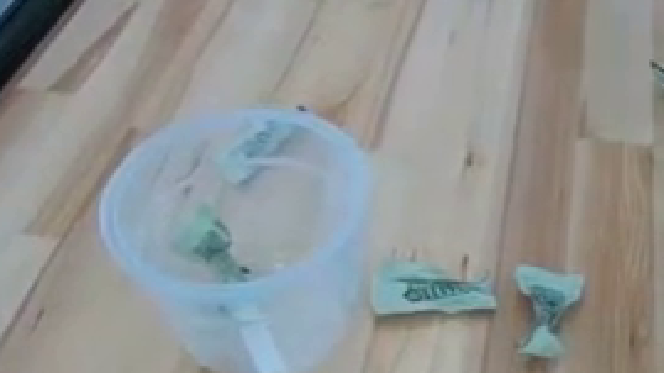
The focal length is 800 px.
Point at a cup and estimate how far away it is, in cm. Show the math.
Location: (260, 322)
Edges: (107, 245), (364, 245)
Apparent size = 364 − 107 = 257 px
True size ≈ 9.6 cm
Distance from the camera = focal length × true size / apparent size = 800 × 9.6 / 257 = 29.9 cm
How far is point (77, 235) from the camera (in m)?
0.416
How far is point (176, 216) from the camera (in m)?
0.351
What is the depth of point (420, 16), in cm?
53.9
